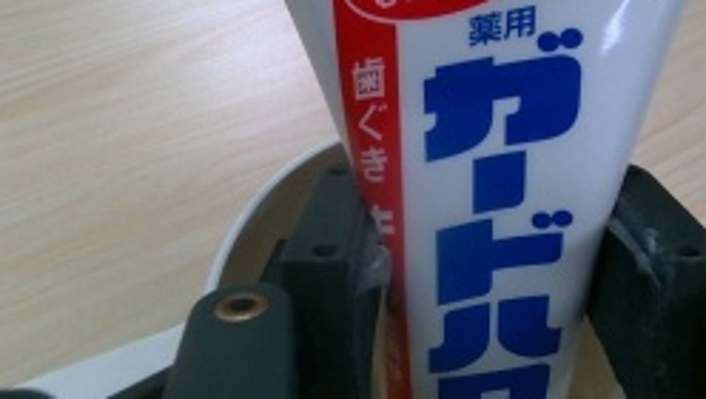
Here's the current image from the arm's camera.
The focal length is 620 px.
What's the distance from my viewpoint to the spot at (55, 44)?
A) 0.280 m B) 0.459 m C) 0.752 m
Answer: A
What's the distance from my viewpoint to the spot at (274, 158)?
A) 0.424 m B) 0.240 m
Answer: B
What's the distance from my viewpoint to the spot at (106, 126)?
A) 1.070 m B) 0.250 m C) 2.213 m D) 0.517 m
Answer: B
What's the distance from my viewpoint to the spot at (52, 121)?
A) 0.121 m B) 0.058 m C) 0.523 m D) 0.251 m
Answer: D
